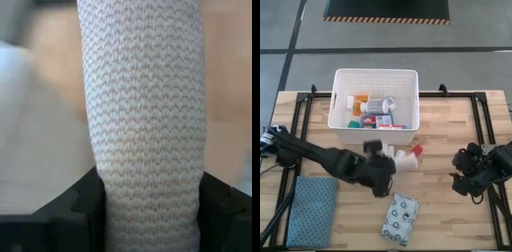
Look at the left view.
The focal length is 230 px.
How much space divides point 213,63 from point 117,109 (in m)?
0.364

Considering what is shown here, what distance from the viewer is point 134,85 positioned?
0.239 ft

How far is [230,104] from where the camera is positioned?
35.3 cm

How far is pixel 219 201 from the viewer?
0.065 m

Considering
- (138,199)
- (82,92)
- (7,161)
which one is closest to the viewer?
(138,199)

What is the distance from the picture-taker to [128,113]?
73mm

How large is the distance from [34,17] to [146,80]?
2.120 ft

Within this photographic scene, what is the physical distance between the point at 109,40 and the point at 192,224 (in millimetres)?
69

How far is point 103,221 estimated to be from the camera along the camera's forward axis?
7.7 centimetres

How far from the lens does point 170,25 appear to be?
0.075 m

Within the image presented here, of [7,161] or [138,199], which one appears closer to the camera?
[138,199]

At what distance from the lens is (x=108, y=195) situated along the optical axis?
0.246 ft

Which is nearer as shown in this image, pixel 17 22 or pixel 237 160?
pixel 237 160

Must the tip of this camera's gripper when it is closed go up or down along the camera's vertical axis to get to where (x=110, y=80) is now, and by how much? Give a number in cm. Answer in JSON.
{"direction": "up", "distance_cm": 3.5}

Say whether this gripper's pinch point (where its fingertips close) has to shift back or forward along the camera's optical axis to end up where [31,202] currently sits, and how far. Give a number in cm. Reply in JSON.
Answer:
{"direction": "forward", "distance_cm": 13.9}

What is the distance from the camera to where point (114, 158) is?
7.4 centimetres

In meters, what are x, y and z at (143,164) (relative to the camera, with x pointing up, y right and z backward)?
(-0.012, 0.006, -0.071)

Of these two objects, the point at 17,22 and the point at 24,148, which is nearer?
the point at 24,148

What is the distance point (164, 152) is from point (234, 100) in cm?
32.6

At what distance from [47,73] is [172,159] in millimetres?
494

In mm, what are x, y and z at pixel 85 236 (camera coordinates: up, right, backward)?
(-27, -10, -55)

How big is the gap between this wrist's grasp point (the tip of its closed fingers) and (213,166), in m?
0.251

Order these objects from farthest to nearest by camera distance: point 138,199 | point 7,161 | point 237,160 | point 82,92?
point 82,92
point 237,160
point 7,161
point 138,199

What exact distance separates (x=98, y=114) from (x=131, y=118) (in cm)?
1.2

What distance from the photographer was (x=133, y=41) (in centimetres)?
7.4

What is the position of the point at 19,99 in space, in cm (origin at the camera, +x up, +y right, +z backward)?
(2.5, -9.9, -21.1)

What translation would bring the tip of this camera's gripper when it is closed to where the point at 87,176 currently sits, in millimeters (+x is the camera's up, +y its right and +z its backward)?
(2, -23, 27)
